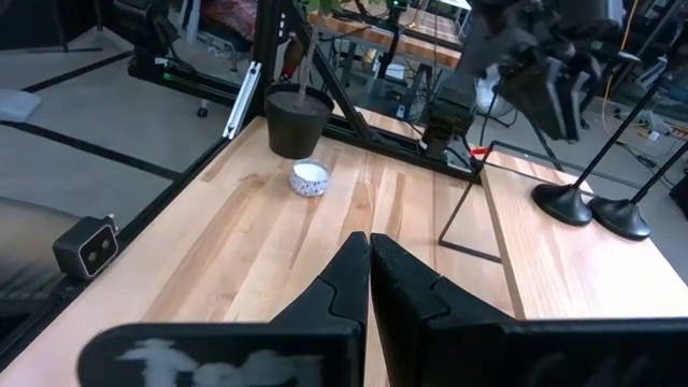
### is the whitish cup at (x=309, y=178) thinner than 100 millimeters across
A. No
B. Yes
B. Yes

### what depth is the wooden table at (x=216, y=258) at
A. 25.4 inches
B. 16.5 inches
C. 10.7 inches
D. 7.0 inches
B. 16.5 inches

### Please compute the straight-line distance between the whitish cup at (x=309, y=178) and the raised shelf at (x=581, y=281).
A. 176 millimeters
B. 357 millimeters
B. 357 millimeters

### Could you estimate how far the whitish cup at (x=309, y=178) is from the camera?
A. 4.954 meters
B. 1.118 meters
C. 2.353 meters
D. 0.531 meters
D. 0.531 meters

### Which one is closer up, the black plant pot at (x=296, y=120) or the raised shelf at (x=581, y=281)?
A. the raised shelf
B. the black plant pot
A. the raised shelf

